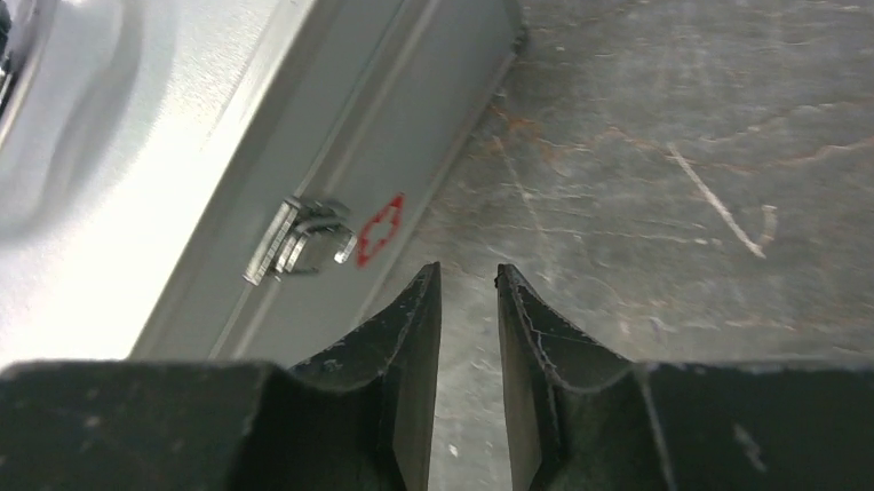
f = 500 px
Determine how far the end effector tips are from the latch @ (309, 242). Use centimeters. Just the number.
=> 5.1
